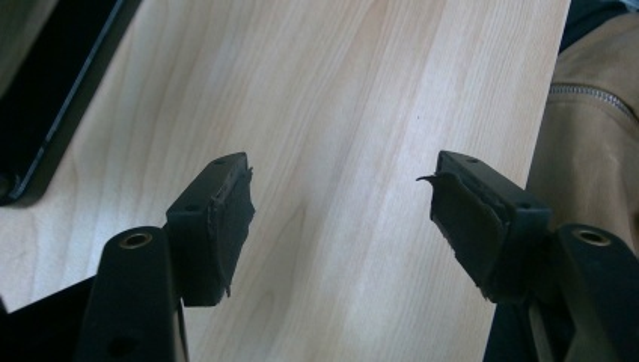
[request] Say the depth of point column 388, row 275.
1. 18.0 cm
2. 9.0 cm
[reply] 1
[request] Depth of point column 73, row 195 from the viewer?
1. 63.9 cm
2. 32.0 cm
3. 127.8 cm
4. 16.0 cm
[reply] 4
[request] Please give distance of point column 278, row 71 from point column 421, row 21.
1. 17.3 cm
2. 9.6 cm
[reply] 2
